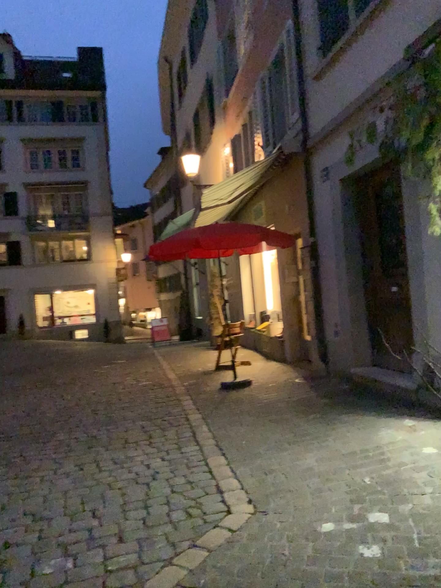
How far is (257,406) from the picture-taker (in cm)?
500

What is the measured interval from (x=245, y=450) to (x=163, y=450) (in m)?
0.72

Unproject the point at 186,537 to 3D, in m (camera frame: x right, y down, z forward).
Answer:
(-0.18, 1.34, 2.62)

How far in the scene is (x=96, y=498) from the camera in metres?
3.22

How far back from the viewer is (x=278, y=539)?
2482 millimetres

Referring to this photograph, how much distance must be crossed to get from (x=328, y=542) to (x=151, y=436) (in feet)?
7.70

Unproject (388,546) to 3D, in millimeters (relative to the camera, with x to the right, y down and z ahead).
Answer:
(794, 1219, 2297)

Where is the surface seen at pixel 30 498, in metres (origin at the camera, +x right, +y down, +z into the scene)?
(-1.28, 1.42, 3.29)

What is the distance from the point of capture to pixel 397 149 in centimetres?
378

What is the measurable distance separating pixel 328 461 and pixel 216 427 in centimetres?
136

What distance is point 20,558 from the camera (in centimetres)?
255

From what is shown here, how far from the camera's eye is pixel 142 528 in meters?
2.76

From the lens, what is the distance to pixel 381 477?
3.02 m

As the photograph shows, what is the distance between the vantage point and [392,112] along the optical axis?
383 centimetres

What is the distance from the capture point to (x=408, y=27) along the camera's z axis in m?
4.10
